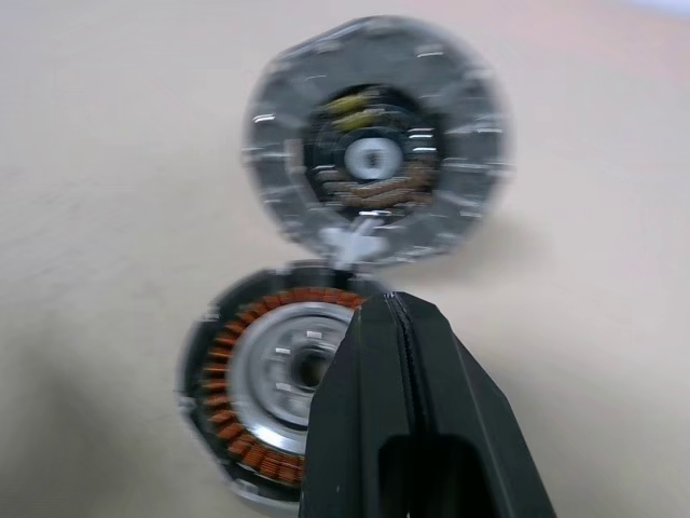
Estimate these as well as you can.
<question>what depth is the lid at column 378, row 140 at
A rough figure will do.</question>
<answer>about 16 centimetres</answer>
<question>How far from the lid at column 378, row 140 is point column 279, row 432? A rough figure will do.</question>
<answer>about 11 centimetres</answer>
<question>Q: distance between point column 400, row 404 and point column 303, row 385? A rough figure will do.</question>
<answer>about 10 centimetres</answer>
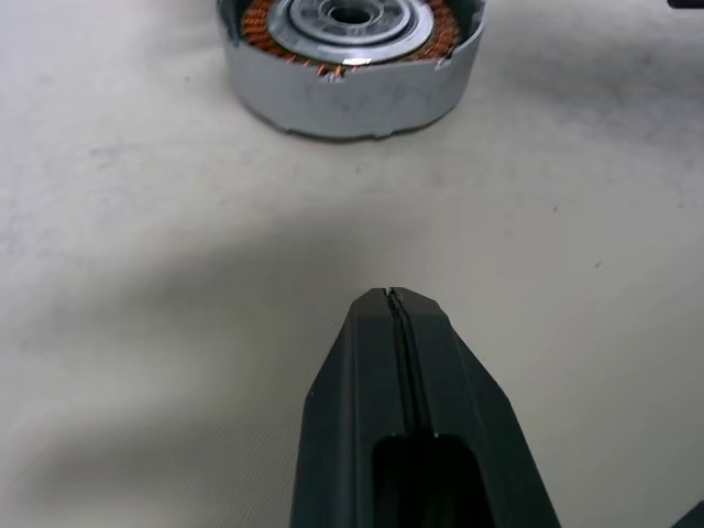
<question>what depth is the housing at column 352, row 55 at
A rough figure will do.</question>
<answer>about 14 centimetres</answer>
<question>How far from the housing at column 352, row 55 is point column 140, row 386? A rough figure will do.</question>
<answer>about 11 centimetres</answer>
<question>Q: distance between point column 55, row 503 and point column 422, row 138? A rough figure will do.</question>
<answer>about 14 centimetres</answer>
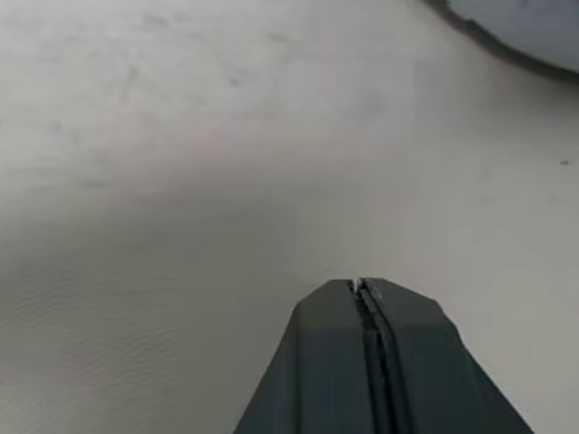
<question>what depth is point column 204, row 100 at
A rough figure will do.</question>
<answer>about 14 centimetres</answer>
<question>How far from point column 368, row 219 is point column 177, row 315? A rough figure will do.</question>
<answer>about 4 centimetres</answer>
<question>Q: distance between point column 219, row 54 and point column 175, row 328? A rough figure will do.</question>
<answer>about 6 centimetres</answer>
